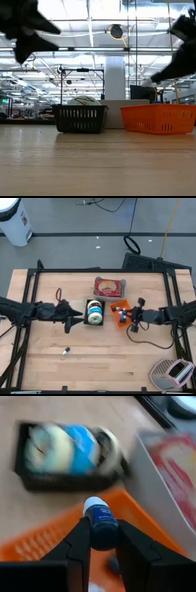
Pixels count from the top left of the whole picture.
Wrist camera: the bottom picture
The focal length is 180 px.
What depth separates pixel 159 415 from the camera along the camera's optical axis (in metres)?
0.499

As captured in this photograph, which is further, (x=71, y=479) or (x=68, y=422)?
(x=68, y=422)

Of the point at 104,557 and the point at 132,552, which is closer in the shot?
the point at 132,552

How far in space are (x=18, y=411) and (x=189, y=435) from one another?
1.083ft

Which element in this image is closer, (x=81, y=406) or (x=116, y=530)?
(x=116, y=530)

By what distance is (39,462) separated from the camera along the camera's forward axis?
9.05 inches

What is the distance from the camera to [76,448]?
0.744ft

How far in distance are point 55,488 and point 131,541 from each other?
0.179m

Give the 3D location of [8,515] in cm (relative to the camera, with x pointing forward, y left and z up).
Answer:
(20.9, 11.1, -2.6)

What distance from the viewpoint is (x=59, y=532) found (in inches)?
6.82

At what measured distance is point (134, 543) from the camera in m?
0.073

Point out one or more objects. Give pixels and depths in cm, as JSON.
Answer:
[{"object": "white cap", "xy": [95, 502], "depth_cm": 11.5}]

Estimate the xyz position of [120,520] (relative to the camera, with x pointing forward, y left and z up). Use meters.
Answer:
(0.103, -0.013, -0.016)

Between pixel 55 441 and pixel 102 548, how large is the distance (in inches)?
6.40

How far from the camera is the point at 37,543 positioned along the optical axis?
160 millimetres

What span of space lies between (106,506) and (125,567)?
0.039m

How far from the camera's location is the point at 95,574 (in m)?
0.191

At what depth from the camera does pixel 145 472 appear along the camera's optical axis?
0.237m
